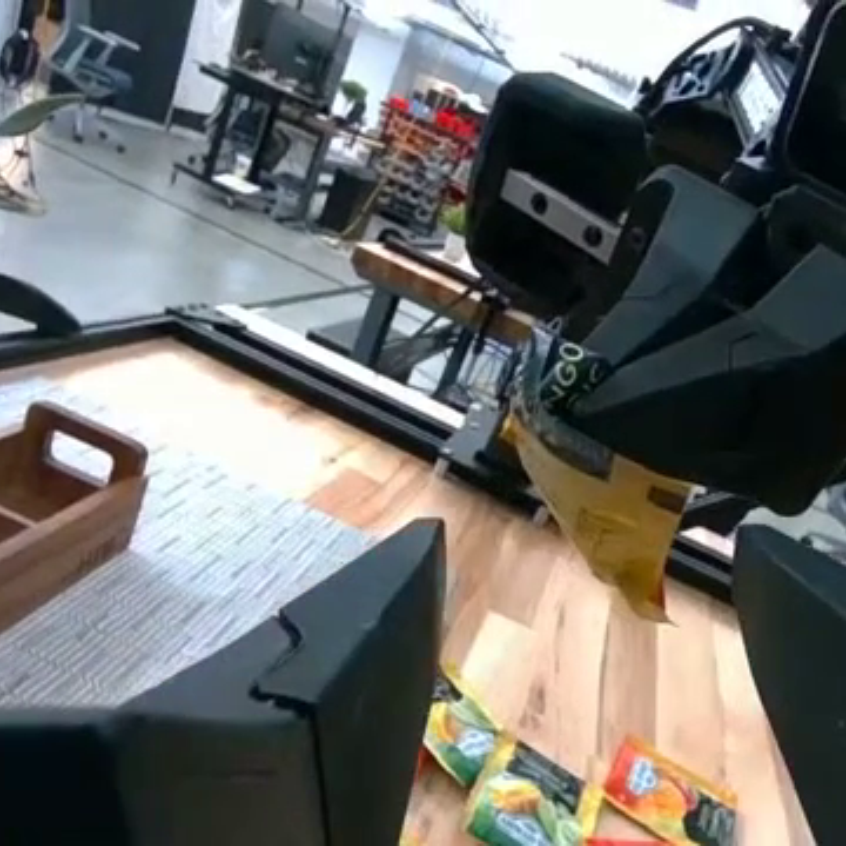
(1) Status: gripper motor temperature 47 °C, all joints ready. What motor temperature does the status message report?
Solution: The status message reports a gripper motor temperature of 47 °C.
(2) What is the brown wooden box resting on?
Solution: A grey and white patterned mat
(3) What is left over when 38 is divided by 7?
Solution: The remainder is 3, since 7 times 5 is 35.
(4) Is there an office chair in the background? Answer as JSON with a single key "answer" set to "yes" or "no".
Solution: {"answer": "yes"}
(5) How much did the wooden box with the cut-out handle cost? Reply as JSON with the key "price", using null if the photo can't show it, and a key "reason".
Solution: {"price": null, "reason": "The photo can't show what the box cost."}
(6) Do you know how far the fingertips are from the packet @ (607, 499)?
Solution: 3.1 centimeters
